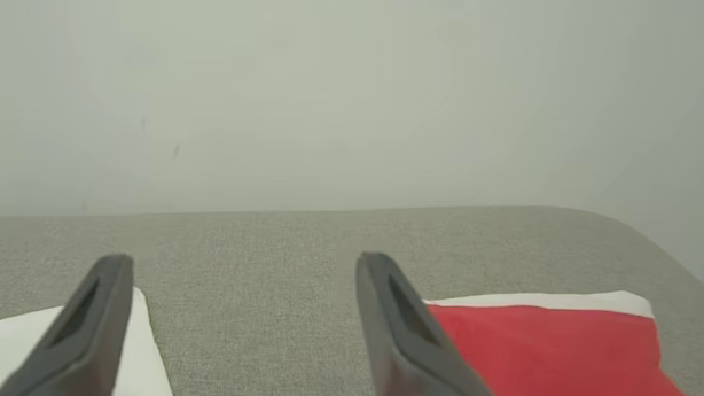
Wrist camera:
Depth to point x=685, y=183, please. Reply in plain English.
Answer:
From the viewpoint of this photo, point x=685, y=183 is 69.9 cm away.
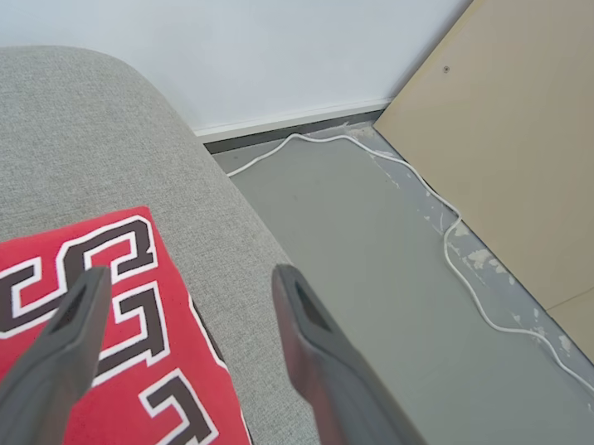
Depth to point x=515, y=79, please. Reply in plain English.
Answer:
From the viewpoint of this photo, point x=515, y=79 is 86.1 cm away.
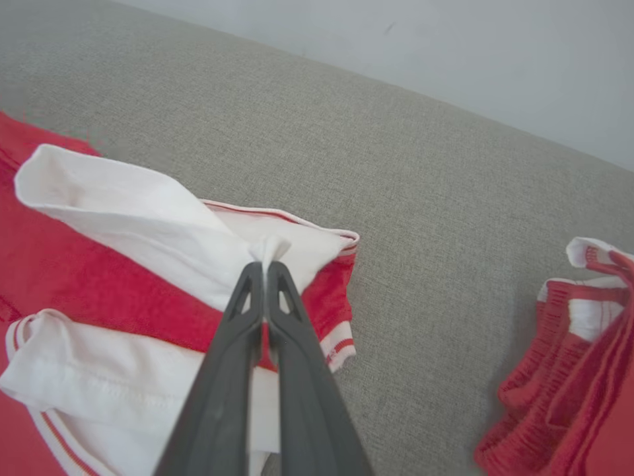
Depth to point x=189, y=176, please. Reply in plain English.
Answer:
From the viewpoint of this photo, point x=189, y=176 is 21.5 cm away.
